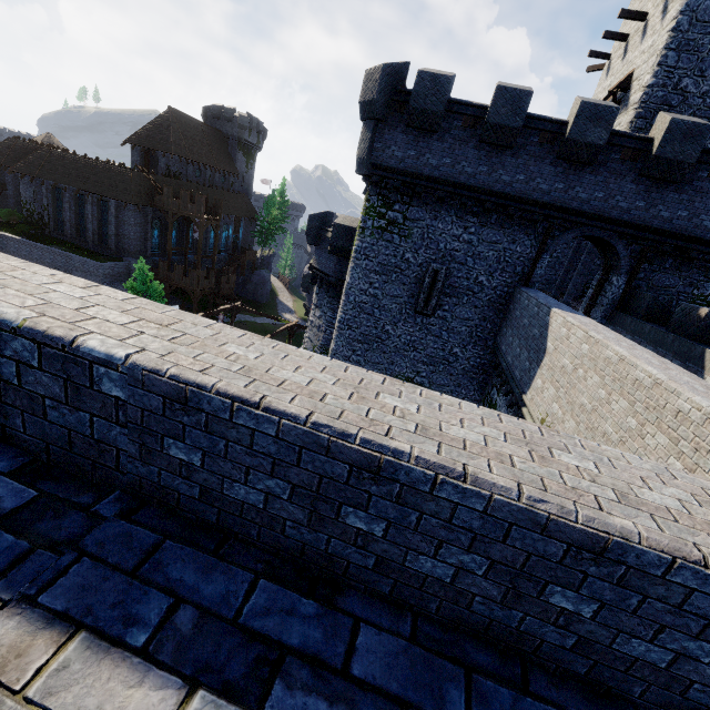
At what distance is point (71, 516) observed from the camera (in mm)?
2199

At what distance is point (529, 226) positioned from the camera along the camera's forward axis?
49.1 ft

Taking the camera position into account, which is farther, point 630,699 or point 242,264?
point 242,264

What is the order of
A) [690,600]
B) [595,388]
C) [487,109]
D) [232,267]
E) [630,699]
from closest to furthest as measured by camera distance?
[690,600]
[630,699]
[595,388]
[487,109]
[232,267]

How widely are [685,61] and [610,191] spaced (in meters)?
8.51

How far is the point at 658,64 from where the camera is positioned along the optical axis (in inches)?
631

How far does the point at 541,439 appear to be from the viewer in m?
2.35

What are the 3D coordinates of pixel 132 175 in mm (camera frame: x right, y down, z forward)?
(-23809, -19178, 38000)

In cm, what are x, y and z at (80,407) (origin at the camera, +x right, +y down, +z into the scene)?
(-175, 34, 226)

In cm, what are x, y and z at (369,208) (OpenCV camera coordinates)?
(69, -678, 1638)

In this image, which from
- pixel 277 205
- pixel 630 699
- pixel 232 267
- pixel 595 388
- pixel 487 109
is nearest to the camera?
pixel 630 699

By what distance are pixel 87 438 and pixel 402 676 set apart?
7.68 ft

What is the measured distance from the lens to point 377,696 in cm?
172

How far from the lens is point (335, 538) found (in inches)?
82.2

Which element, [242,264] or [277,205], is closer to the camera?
[242,264]

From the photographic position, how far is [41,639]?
1.62 metres

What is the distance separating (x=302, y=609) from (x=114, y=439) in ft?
5.10

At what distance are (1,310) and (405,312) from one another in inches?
629

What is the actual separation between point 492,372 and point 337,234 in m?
11.3

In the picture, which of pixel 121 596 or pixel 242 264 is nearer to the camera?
pixel 121 596

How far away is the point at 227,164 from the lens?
55469mm

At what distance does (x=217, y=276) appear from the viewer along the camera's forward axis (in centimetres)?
4934

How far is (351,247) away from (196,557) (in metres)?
19.6
